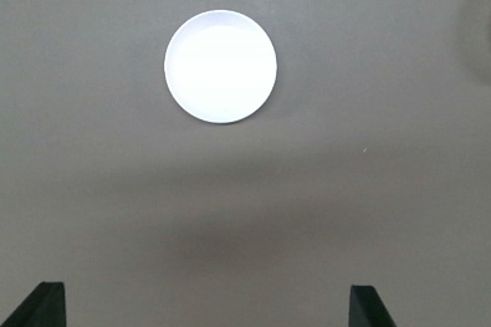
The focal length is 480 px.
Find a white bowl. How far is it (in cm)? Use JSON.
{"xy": [220, 64], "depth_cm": 54.8}
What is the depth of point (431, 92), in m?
0.551
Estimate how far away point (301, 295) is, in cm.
57.3
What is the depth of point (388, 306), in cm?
57.2
